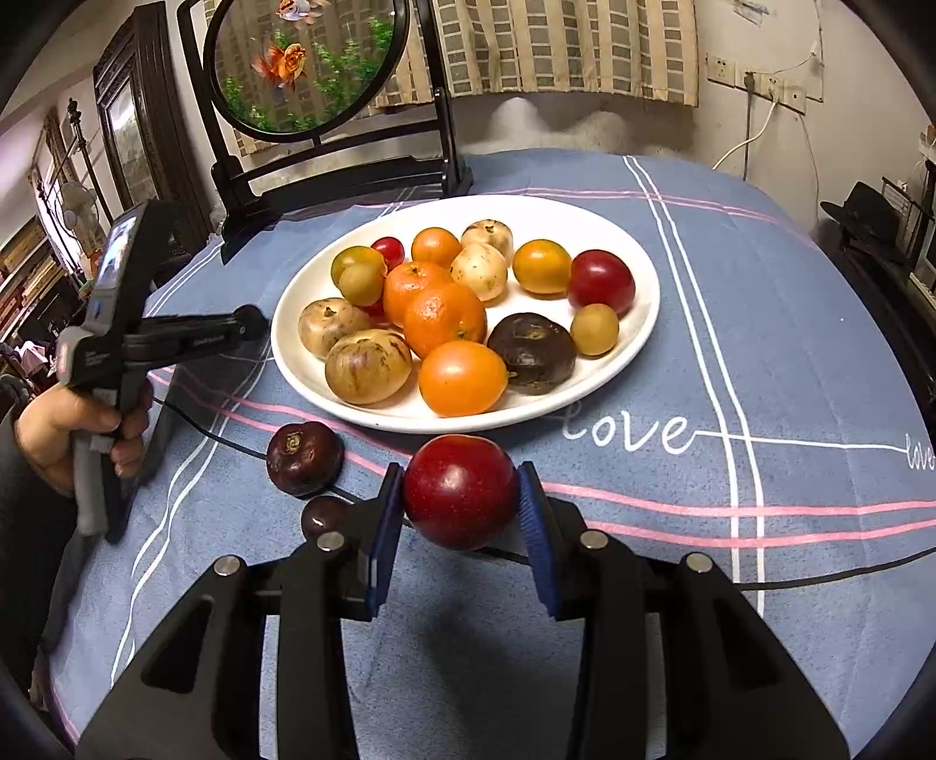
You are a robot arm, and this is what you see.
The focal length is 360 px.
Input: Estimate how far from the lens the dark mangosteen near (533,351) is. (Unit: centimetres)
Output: 16.7
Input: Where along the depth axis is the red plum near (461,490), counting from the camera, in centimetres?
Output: 10.0
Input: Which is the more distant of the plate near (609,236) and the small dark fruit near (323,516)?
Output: plate
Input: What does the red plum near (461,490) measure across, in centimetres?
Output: 3.6
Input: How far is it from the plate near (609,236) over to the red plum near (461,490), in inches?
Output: 8.9
